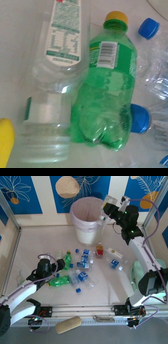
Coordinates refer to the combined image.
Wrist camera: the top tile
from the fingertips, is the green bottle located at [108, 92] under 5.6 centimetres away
no

